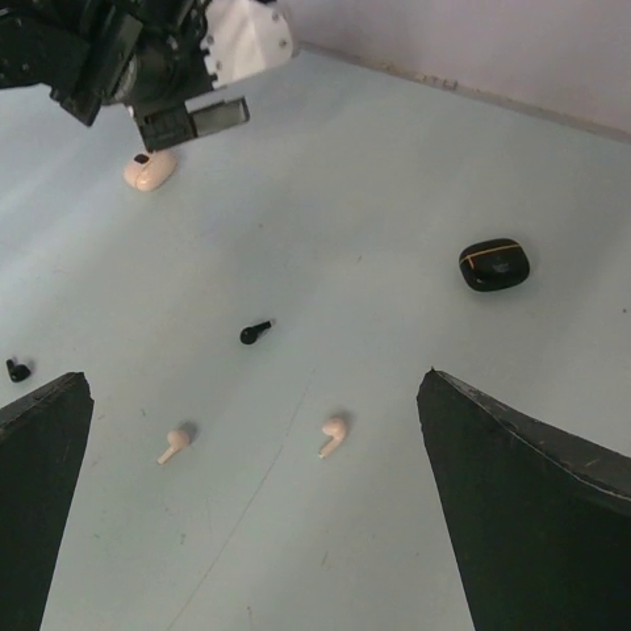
Distance from the fingertips to the black bud at column 249, row 335: 339 mm.
